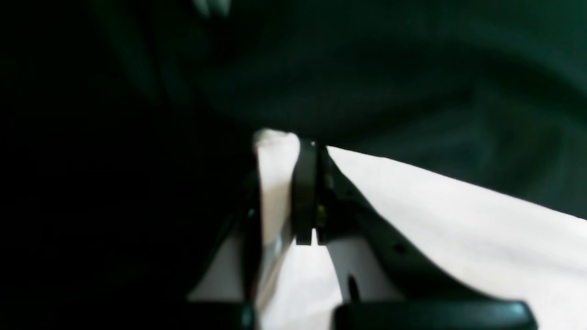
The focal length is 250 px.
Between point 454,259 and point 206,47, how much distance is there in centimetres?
20.7

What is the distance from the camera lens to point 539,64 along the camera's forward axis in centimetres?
18.4

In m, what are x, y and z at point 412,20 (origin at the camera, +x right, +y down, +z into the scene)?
(0.078, -0.101, 0.170)

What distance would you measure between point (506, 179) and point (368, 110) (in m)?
0.11

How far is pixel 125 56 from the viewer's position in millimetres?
144

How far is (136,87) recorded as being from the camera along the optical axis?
14.5 centimetres

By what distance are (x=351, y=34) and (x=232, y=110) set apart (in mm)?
93

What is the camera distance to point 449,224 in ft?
0.53

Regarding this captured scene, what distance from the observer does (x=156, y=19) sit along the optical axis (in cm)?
14.7

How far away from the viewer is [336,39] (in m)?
0.16

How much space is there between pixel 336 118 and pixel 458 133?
8.8 cm

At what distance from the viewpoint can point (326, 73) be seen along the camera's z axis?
0.532ft

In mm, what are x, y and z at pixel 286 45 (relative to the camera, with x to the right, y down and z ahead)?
(-7, -78, 159)

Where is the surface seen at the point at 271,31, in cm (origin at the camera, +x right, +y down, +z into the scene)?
(-1.7, -8.6, 15.8)

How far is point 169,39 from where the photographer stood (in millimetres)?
148

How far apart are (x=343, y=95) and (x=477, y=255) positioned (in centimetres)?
13.7

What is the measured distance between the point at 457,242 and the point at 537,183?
86mm

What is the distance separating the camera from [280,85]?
158 mm
